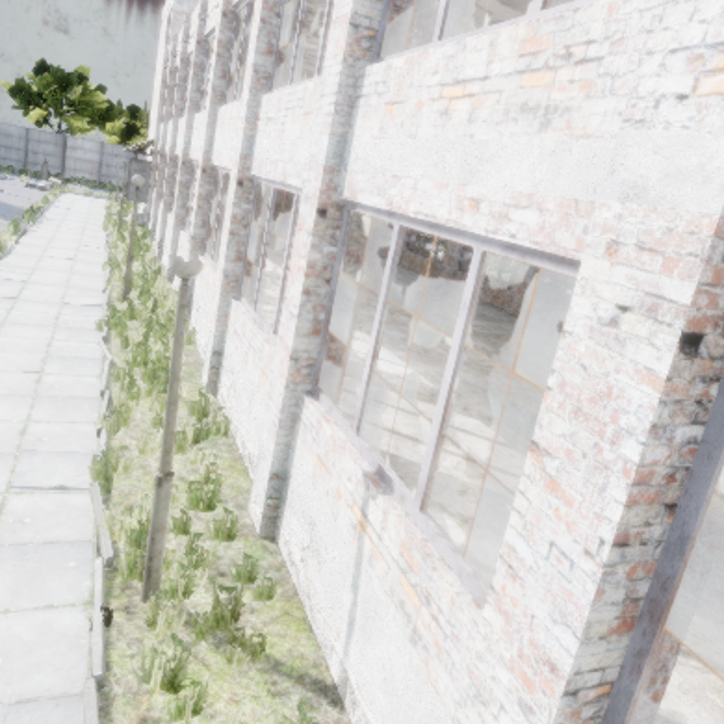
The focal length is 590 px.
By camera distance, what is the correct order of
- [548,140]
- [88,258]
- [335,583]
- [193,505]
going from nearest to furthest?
1. [548,140]
2. [335,583]
3. [193,505]
4. [88,258]

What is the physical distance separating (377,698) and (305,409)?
2912 mm

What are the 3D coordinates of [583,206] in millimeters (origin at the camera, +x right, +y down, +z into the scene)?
(1134, -802, 3022)

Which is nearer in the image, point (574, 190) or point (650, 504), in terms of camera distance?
point (650, 504)

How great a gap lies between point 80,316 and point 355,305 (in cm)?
999

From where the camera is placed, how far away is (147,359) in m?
11.7

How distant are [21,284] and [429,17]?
12336mm

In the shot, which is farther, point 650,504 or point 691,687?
point 691,687

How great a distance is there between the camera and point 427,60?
4579 mm

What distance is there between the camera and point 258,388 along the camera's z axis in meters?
8.49

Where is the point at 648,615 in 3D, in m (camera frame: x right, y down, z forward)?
(1.27, 1.11, 2.74)

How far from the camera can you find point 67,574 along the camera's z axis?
6.03m

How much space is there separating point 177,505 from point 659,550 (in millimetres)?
6127

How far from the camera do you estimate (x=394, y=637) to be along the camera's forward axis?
4.55m

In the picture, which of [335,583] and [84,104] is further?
[84,104]

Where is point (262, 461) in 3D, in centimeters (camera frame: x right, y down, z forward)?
(-123, 119, 734)

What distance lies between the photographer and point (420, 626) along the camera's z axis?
4.23 meters

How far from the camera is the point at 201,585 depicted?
615 cm

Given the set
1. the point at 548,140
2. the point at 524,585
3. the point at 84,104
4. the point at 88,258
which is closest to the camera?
the point at 524,585

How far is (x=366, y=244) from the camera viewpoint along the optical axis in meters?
6.52

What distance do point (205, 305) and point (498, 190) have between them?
10388 millimetres

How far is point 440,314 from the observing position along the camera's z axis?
1696cm

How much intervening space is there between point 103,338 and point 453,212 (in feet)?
34.5
